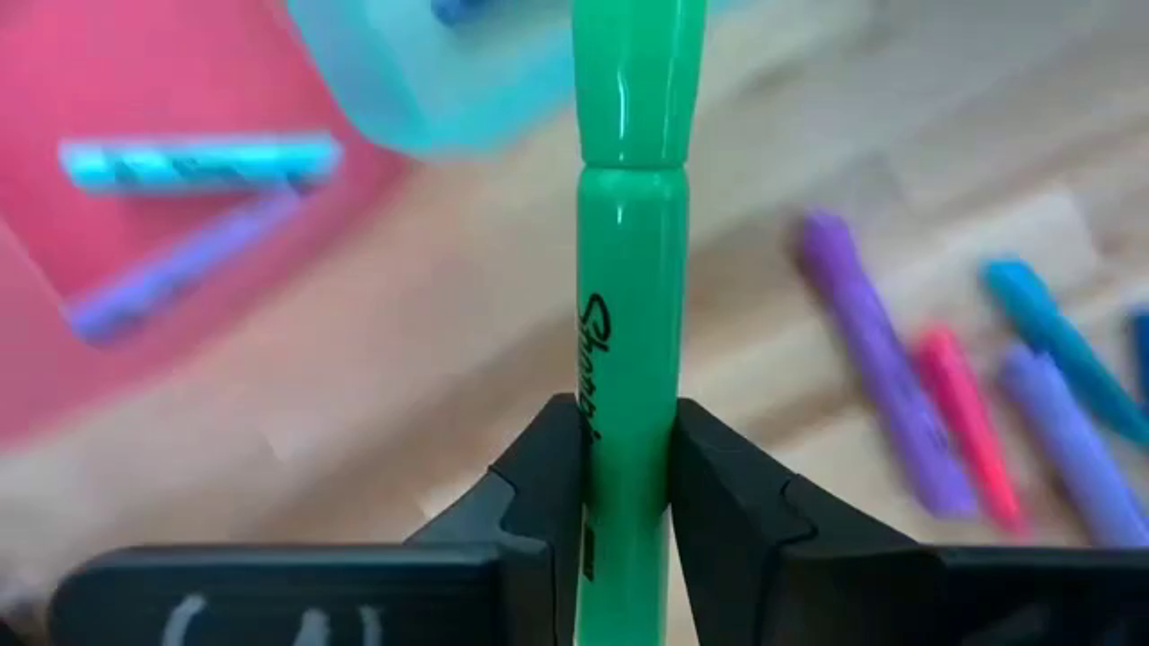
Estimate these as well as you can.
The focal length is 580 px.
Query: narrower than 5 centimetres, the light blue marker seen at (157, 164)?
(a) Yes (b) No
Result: a
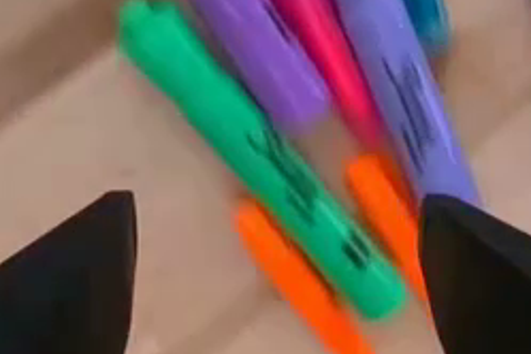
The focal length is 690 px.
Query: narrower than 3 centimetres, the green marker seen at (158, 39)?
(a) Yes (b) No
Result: a
